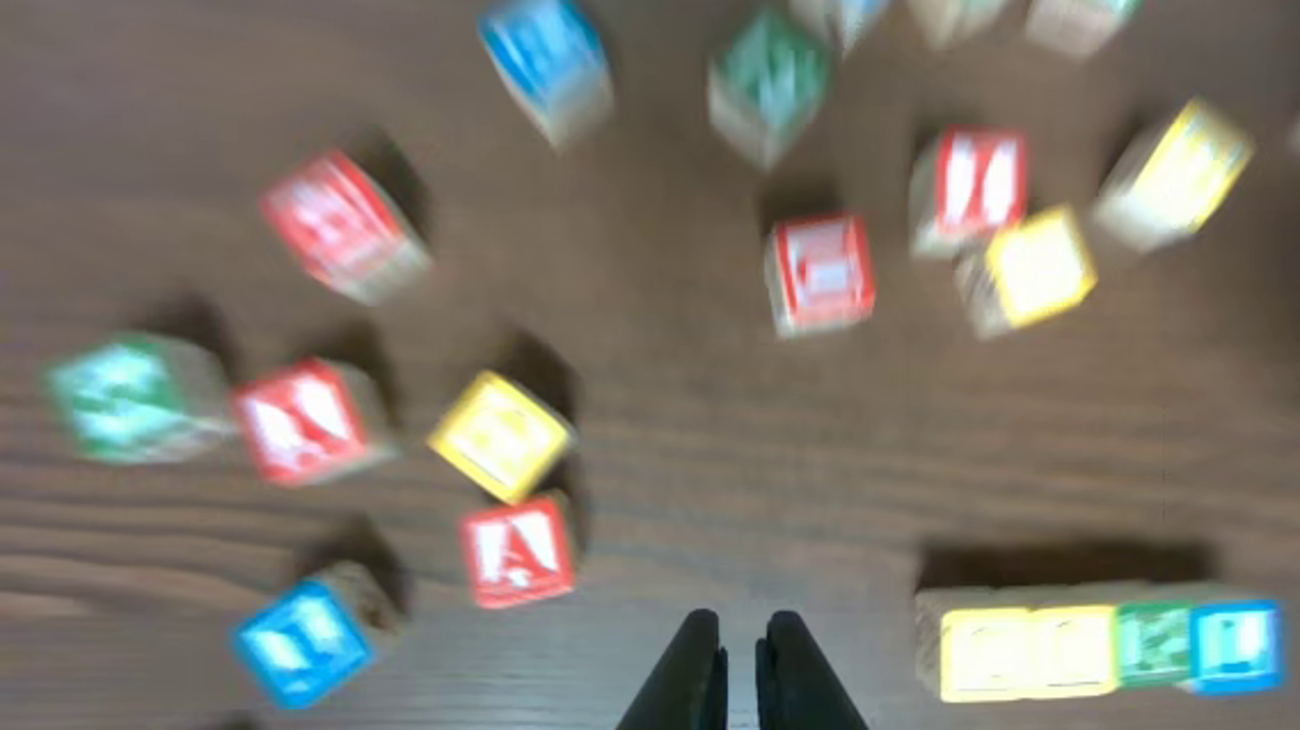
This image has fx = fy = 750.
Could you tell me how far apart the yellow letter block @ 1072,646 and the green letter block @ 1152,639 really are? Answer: approx. 3.0 centimeters
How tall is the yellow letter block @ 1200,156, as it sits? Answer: approx. 3.1 centimeters
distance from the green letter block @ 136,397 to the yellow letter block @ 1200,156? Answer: approx. 36.2 centimeters
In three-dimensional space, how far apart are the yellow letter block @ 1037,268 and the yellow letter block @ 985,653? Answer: approx. 13.2 centimeters
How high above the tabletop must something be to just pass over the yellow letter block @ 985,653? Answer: approx. 3.1 centimeters
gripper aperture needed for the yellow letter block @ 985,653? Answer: approx. 3.1 centimeters
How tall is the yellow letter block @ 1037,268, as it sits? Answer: approx. 3.1 centimeters
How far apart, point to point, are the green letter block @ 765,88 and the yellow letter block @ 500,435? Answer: approx. 14.4 centimeters
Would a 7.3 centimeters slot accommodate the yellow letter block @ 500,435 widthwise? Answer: yes
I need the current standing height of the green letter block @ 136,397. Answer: approx. 3.1 centimeters
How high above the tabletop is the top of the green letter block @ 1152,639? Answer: approx. 3.0 centimeters
